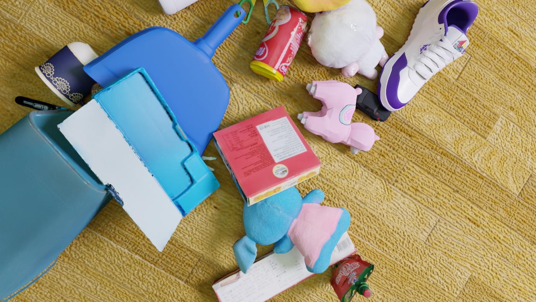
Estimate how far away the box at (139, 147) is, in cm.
60.7
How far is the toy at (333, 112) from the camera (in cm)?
72.0
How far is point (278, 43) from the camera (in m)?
0.674
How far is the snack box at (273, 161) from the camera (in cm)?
68.0
